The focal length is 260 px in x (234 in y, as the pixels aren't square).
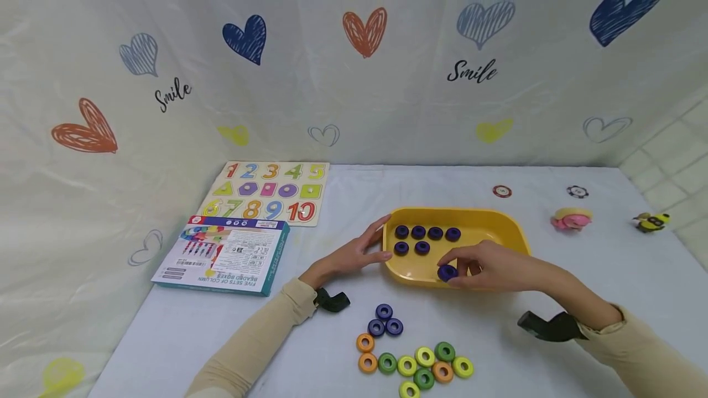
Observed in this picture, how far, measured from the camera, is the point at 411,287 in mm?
464

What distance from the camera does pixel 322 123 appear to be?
0.61 meters

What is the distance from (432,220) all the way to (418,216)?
0.097ft

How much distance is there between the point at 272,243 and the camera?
525 millimetres

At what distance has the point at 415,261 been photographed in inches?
19.96

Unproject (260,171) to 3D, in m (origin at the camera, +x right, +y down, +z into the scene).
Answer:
(-0.232, -0.084, 0.709)

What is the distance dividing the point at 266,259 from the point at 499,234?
17.61 inches

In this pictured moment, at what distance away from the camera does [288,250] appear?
550mm

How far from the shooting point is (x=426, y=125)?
605mm

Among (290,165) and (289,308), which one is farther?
(290,165)

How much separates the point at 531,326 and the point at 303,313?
0.33 m

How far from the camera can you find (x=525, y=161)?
669 mm

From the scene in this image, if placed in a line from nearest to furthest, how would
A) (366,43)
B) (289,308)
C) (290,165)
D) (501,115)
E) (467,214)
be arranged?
(289,308) → (366,43) → (467,214) → (501,115) → (290,165)

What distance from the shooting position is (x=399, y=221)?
53.4cm

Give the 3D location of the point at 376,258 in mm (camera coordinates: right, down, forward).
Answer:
(52, 113, 443)

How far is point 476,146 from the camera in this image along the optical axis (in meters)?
0.64

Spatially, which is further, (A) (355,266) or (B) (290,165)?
(B) (290,165)

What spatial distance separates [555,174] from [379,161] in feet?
1.40

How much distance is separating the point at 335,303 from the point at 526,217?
1.448ft

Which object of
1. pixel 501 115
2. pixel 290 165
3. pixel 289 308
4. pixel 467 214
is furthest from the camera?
pixel 290 165

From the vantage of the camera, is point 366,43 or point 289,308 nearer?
point 289,308

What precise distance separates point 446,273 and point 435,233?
0.14m

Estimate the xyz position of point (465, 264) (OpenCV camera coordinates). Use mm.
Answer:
(185, 111, 400)
